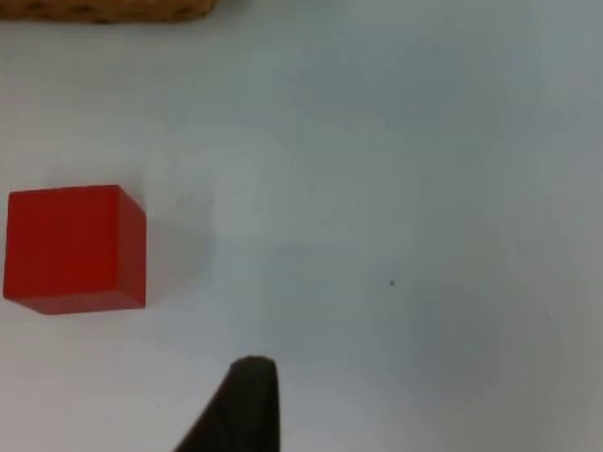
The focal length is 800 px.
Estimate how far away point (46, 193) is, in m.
0.36
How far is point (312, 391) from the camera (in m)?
0.38
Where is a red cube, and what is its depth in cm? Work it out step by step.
Position in the image: (73, 249)
Opposite edges: (5, 249), (146, 249)
Span in pixels = 146 - 5 = 141 px
Physical span ≈ 6.5 cm
Distance from the camera = focal length × physical span / span in pixels = 800 × 6.5 / 141 = 36.9 cm
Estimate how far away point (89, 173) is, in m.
0.42
